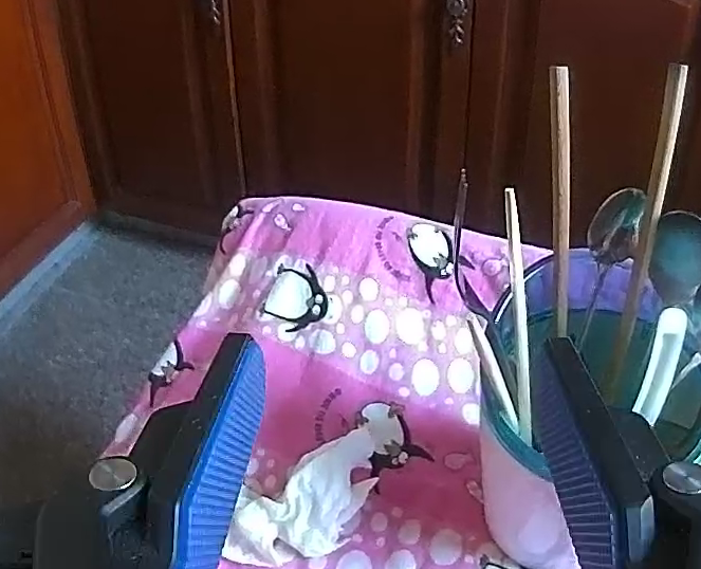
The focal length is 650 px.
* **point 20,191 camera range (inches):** 44.7
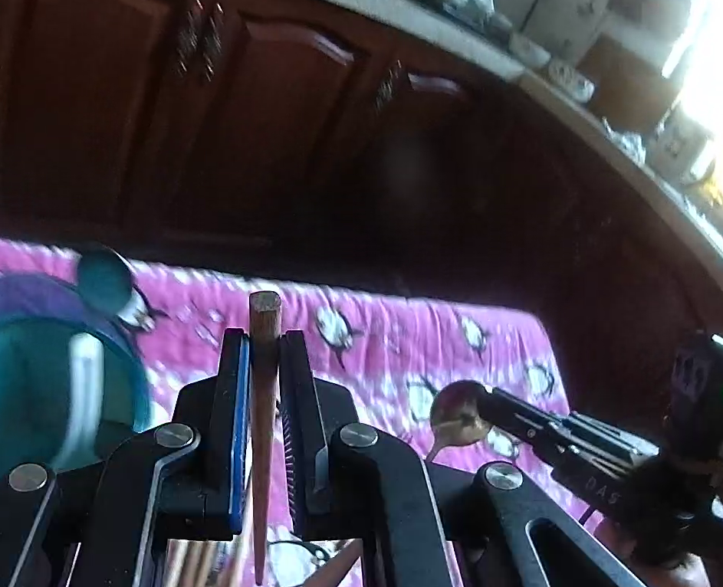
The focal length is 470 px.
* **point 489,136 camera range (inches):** 45.8
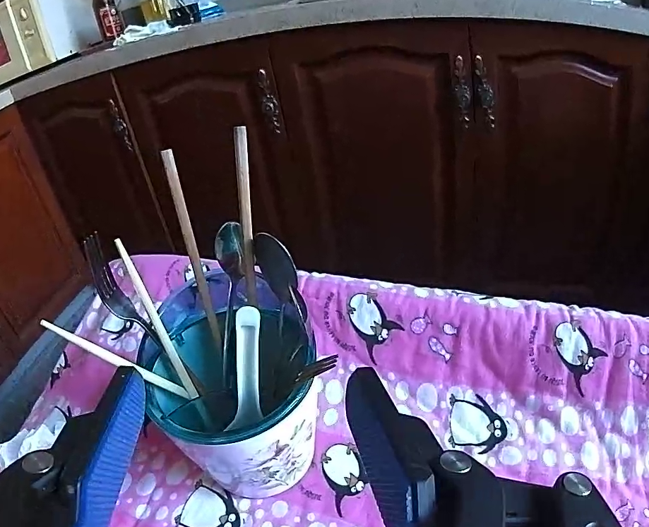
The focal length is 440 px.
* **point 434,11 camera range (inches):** 26.5
